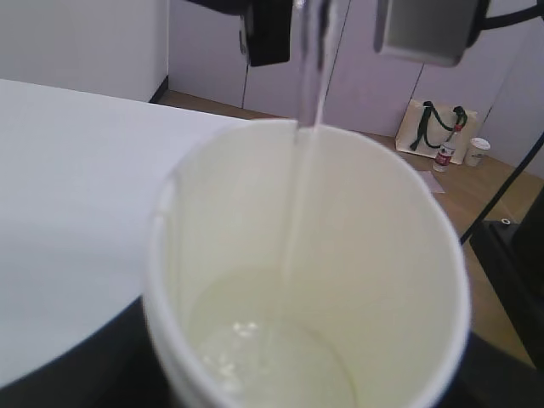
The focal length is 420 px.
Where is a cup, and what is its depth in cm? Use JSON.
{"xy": [478, 146], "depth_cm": 202.1}
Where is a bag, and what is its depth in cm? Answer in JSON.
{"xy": [427, 125], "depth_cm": 203.4}
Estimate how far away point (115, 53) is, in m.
1.30
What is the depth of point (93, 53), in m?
1.15
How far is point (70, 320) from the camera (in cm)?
24.6
